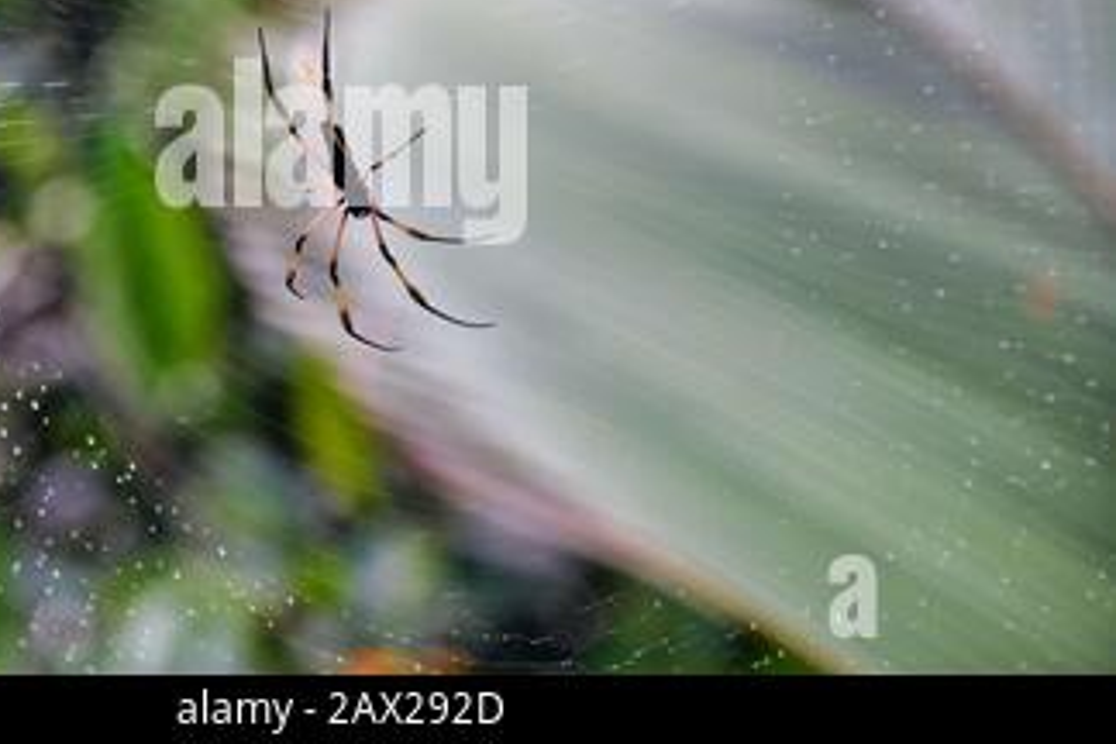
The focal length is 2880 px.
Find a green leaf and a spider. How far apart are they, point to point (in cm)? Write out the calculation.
Green leaf: pixel (153, 280), depth ≈ 85.4 cm
Spider: pixel (349, 201), depth ≈ 85.3 cm
Offset across the image ≈ 6.3 cm
Depth offset = 85.4 - 85.3 = 0.1 cm
Total distance = sqrt(offset across the image^2 + depth offset^2) = sqrt(6.3^2 + 0.1^2) = 6.3 cm
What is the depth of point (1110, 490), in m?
0.859
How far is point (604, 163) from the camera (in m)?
0.857
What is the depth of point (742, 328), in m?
0.857
